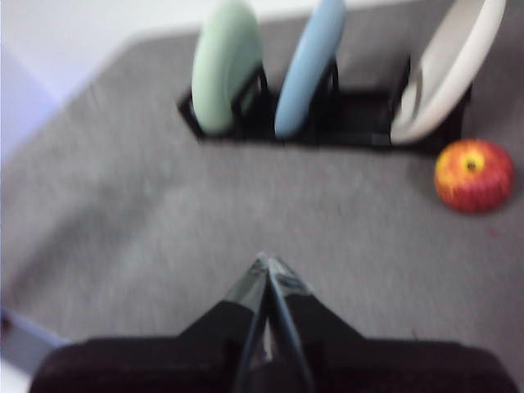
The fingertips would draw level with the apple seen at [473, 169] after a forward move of 24 cm.
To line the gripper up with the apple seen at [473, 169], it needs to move 20 cm to the right.
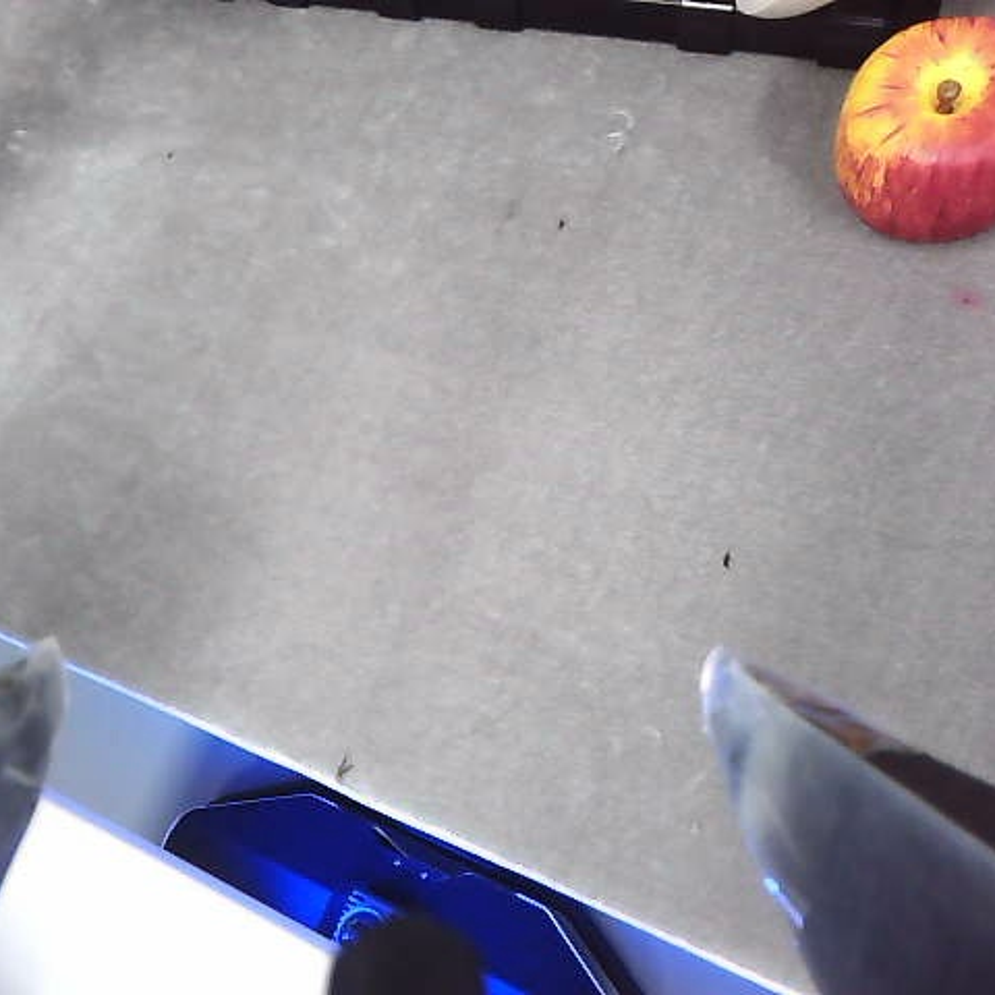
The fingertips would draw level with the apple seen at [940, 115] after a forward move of 24 cm.
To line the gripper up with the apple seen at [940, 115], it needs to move 19 cm to the right.
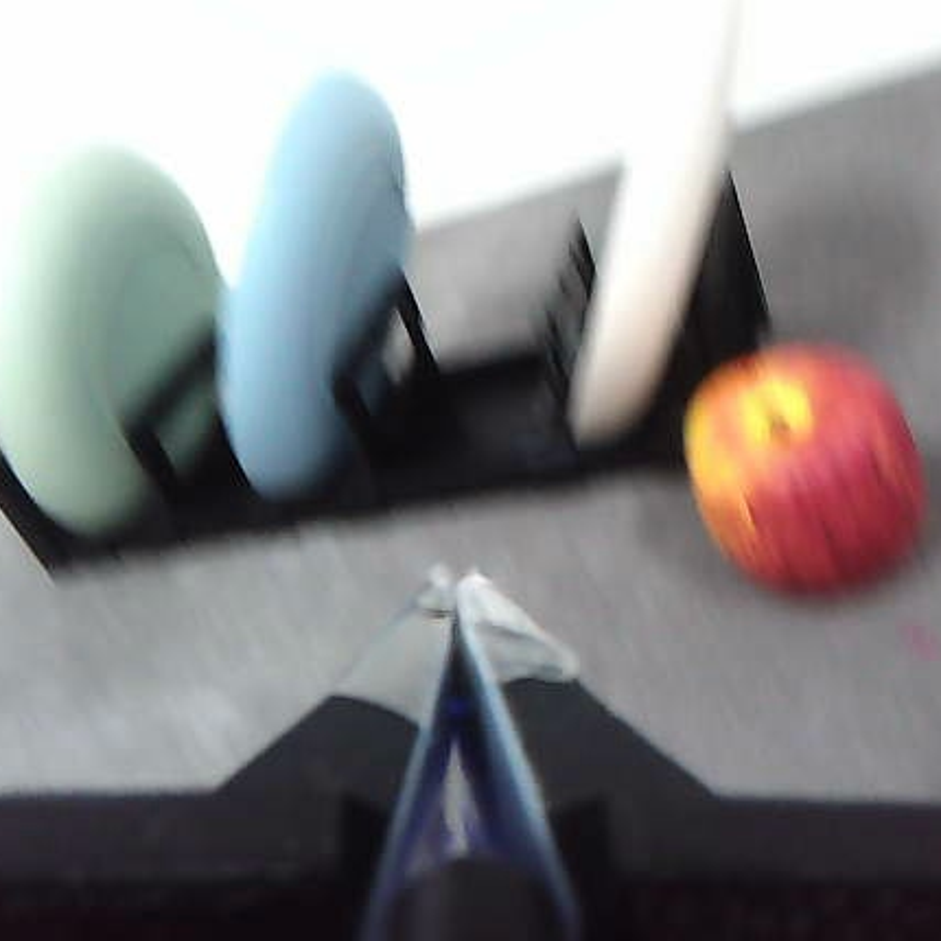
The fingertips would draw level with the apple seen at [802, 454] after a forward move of 18 cm.
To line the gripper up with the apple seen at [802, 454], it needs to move 11 cm to the right.
